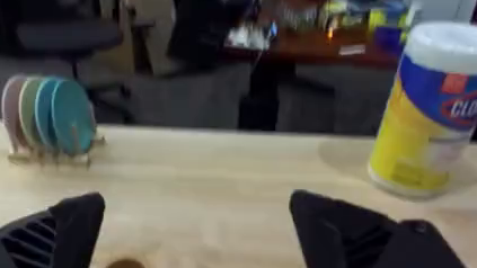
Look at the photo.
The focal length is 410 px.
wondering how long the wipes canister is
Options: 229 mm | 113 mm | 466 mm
229 mm

